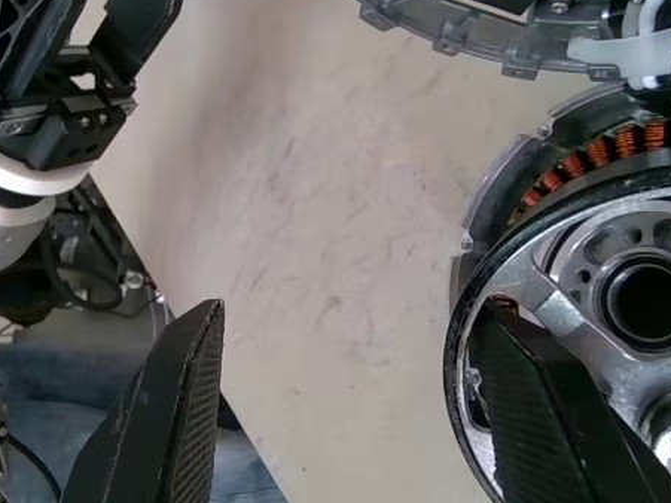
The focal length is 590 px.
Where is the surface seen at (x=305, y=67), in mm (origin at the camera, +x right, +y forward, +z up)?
(-14, 261, 83)

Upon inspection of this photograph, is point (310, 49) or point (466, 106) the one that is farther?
point (310, 49)

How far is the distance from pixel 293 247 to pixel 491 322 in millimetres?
169

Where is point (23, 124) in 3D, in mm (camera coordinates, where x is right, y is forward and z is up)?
(-116, 206, 47)

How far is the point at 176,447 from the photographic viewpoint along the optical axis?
6.8 centimetres

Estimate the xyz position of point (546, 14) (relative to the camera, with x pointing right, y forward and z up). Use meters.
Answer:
(0.036, 0.103, 0.041)

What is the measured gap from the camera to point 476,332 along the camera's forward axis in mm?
103

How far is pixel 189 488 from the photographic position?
72 millimetres

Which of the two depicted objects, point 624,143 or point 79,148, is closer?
point 624,143

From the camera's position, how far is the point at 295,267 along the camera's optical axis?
0.258 m

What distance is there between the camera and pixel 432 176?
20.9 centimetres

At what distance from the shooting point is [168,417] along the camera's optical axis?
0.231 feet

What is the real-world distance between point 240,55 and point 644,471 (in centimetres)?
27.7

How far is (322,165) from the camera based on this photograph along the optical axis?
249 mm

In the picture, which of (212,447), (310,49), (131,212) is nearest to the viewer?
(212,447)

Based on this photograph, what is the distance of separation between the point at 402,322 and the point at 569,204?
11.9cm

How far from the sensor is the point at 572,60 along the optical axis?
0.353 ft

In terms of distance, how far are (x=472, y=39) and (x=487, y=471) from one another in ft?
0.256

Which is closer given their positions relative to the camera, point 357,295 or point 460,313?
point 460,313

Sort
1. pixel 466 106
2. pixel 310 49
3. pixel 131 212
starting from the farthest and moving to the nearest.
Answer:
pixel 131 212, pixel 310 49, pixel 466 106

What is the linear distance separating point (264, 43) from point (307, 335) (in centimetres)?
14.5

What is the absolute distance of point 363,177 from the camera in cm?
23.2

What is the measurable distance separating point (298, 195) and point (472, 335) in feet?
0.539
